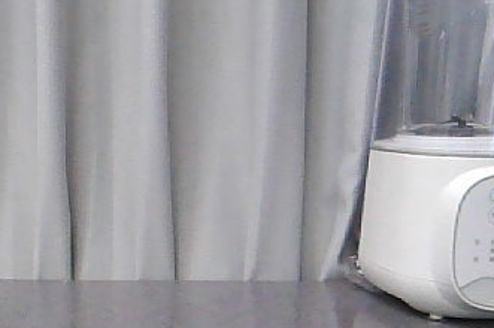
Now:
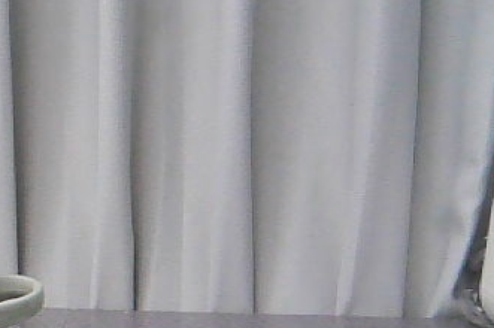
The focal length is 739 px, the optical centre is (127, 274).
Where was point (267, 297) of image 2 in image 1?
[186, 265]
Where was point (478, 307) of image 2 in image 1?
[359, 271]
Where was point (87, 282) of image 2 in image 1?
[30, 256]
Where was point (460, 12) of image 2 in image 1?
[339, 23]
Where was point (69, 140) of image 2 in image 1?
[12, 132]
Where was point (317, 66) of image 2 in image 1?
[222, 68]
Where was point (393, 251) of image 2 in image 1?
[290, 225]
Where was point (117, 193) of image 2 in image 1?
[54, 178]
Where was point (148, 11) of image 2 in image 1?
[78, 20]
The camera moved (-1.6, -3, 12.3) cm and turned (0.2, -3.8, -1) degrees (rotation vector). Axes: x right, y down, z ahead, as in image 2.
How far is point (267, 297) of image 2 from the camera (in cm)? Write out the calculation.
In image 1: (186, 265)
Lens distortion: small
Corrected for the turn = (186, 265) rotated by (-0.2, 3.8, 1) degrees = (236, 269)
Shift in x = 236 - 267 = -31 px
Pixels from centre = 236 - 127 = 109 px
Depth = (focal length * move right - pixels from centre * move ahead) / shift = (739 * (-1.6) - 109 * 12.3) / (-31) = (-1182.4 - 1340.7) / (-31) = -2523.1 / (-31) = 81.4 cm
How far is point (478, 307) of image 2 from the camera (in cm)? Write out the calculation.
In image 1: (359, 271)
Lens distortion: small
Corrected for the turn = (359, 271) rotated by (-0.2, 3.8, 1) degrees = (414, 278)
Shift in x = 414 - 478 = -64 px
Pixels from centre = 414 - 127 = 287 px
Depth = (focal length * move right - pixels from centre * move ahead) / shift = (739 * (-1.6) - 287 * 12.3) / (-64) = (-1182.4 - 3530.1) / (-64) = -4712.5 / (-64) = 73.6 cm
